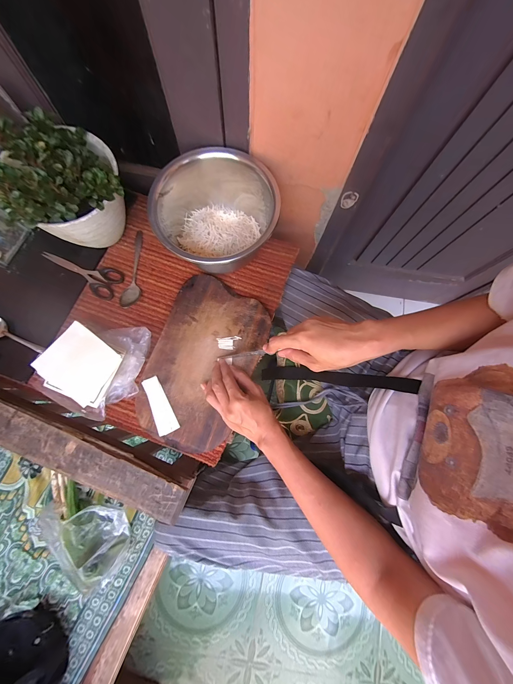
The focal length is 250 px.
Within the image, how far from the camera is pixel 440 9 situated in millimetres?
262

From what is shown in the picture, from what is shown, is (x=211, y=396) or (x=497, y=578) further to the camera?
(x=211, y=396)

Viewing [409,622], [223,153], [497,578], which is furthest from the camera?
[223,153]

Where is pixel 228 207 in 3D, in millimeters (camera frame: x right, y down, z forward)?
(-58, -284, 530)

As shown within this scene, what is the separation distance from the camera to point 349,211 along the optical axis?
1.716ft

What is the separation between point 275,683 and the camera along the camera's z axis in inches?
30.42

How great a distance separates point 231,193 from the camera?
0.536 metres

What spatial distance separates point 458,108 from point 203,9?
0.394 m

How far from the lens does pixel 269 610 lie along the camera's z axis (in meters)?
0.819

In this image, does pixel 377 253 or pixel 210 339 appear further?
pixel 377 253

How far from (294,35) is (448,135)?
12.42 inches

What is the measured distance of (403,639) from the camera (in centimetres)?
24.2

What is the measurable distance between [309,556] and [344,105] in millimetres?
642

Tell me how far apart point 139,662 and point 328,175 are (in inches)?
55.69

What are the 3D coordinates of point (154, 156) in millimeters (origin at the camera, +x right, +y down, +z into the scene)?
(-205, -370, 502)

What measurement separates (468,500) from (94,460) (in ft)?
1.550

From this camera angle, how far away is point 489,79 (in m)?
0.357

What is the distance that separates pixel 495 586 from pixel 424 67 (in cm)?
53.1

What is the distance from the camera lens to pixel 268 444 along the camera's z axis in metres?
0.390

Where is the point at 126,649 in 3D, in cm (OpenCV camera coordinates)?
(-29.2, 68.9, 56.4)

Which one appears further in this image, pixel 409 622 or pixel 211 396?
pixel 211 396

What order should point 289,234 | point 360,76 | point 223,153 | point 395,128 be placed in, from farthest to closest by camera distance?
point 289,234 > point 223,153 > point 395,128 > point 360,76

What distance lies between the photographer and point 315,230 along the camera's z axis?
1.958ft
